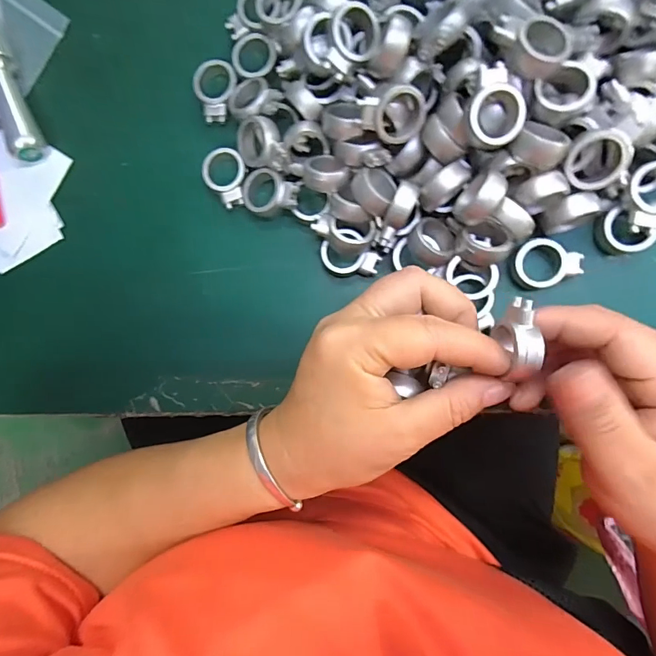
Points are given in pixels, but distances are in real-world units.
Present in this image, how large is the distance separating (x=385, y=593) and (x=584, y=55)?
0.27 m

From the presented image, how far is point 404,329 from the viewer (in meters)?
0.17

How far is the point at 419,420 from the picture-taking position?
17.6 cm

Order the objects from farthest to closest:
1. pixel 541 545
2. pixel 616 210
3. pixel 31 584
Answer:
pixel 541 545 > pixel 616 210 > pixel 31 584

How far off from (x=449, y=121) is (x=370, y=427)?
155 millimetres

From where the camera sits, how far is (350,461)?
0.18 meters

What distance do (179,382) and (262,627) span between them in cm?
15.0

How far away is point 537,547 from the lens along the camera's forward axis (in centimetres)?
33.4

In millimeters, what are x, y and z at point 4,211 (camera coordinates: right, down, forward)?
(-213, -75, 261)

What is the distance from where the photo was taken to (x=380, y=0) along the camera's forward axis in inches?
9.07

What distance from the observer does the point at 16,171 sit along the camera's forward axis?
259mm

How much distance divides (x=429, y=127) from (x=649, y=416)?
0.529 ft

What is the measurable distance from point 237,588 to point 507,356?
145 mm

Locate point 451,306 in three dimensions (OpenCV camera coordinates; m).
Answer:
(0.053, -0.009, 0.189)

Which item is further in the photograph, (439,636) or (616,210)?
(616,210)

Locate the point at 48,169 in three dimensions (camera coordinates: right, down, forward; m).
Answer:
(-0.182, -0.102, 0.262)

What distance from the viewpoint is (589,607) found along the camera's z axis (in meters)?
0.30

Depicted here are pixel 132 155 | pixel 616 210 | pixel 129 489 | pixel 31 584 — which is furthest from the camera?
pixel 132 155

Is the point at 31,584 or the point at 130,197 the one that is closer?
the point at 31,584

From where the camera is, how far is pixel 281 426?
18.6 centimetres

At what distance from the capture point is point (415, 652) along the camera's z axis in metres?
0.17

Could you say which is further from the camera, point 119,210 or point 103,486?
point 119,210
